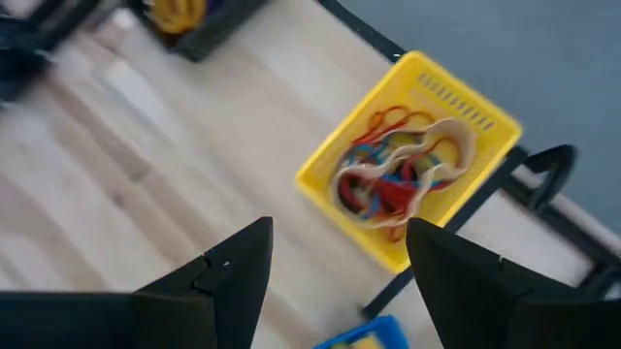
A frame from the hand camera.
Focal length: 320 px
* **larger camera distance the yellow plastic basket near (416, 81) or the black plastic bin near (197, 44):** the black plastic bin
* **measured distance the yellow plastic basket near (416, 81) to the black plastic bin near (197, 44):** 234 mm
